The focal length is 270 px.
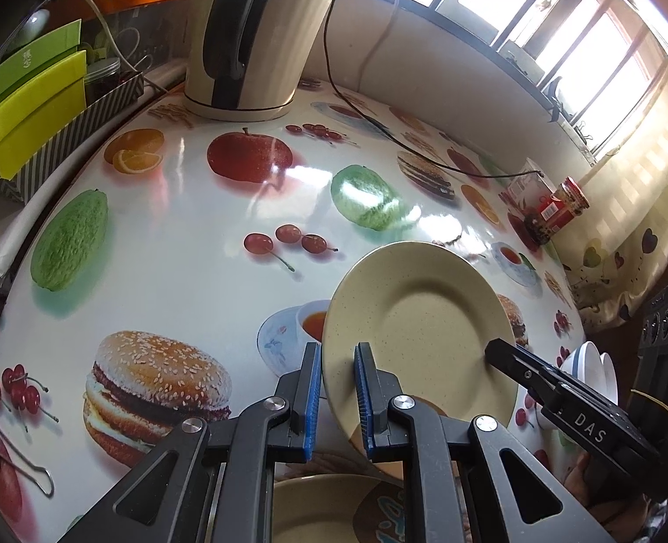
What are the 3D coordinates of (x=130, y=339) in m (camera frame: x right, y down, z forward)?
(-0.120, 0.038, 0.121)

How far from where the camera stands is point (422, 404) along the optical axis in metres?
0.075

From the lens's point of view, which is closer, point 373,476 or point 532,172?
point 373,476

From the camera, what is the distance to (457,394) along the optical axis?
0.458 ft

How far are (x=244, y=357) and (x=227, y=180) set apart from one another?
14.5cm

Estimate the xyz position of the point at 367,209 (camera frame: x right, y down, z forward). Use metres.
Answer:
(0.031, -0.057, 0.245)

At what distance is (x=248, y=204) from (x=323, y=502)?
0.676 feet

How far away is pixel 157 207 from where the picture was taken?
16.9 centimetres

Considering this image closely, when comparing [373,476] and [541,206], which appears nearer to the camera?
[373,476]

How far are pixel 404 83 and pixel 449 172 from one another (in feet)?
0.678

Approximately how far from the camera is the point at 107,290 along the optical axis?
0.417ft

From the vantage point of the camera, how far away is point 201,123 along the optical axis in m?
0.233

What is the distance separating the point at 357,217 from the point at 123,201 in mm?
201

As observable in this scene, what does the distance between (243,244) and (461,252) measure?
22.0 centimetres

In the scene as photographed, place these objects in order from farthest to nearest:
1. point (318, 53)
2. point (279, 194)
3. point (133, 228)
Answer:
1. point (318, 53)
2. point (279, 194)
3. point (133, 228)

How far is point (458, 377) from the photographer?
14.5 centimetres

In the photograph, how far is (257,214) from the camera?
0.198 meters

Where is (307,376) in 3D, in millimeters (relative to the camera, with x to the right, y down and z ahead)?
(-10, 38, 93)

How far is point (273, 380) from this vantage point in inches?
5.65

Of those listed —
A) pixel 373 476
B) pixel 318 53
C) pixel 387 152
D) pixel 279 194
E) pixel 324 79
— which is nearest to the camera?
pixel 373 476

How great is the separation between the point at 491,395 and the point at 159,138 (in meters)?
0.354

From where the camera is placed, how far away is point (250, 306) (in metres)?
0.161

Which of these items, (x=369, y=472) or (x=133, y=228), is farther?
(x=133, y=228)
